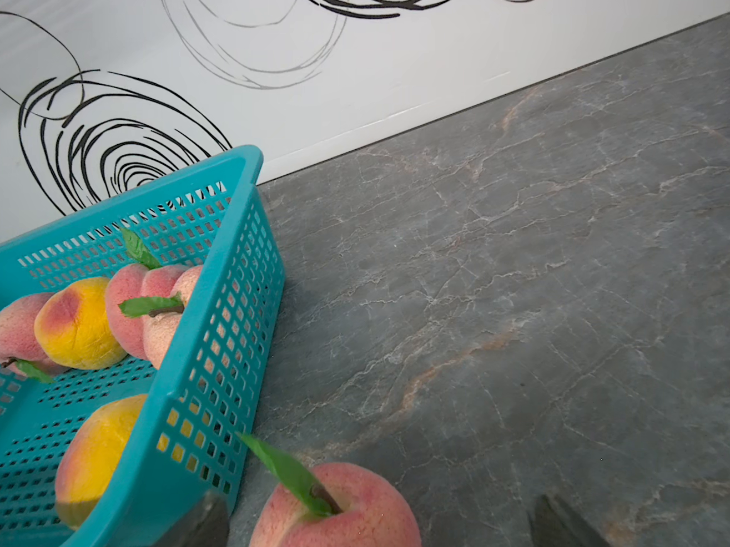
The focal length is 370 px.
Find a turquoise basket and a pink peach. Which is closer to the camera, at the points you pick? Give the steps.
Turquoise basket: at (106, 212), depth ≈ 34.1 cm
Pink peach: at (337, 531), depth ≈ 13.8 cm
Depths: 13.8 < 34.1
Answer: pink peach
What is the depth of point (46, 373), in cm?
35.9
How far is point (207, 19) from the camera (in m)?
0.41
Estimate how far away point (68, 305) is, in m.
0.32
